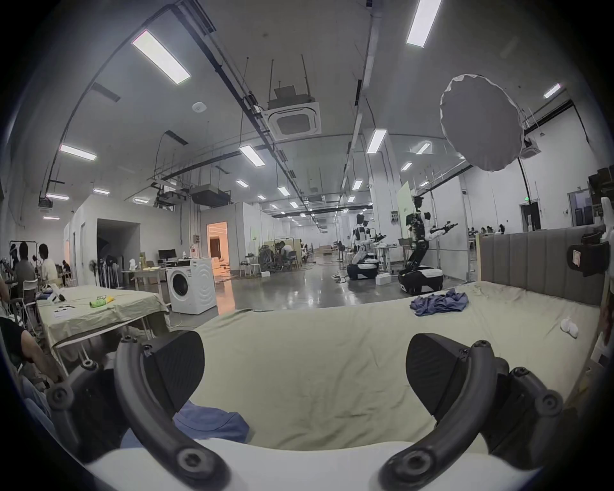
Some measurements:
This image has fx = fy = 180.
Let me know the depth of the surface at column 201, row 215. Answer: 7216 mm
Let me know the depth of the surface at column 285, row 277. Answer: 5666 mm
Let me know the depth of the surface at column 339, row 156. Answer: 7700 mm
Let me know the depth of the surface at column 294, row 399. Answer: 354 mm
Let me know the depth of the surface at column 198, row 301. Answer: 2339 mm
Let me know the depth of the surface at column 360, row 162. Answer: 7280 mm
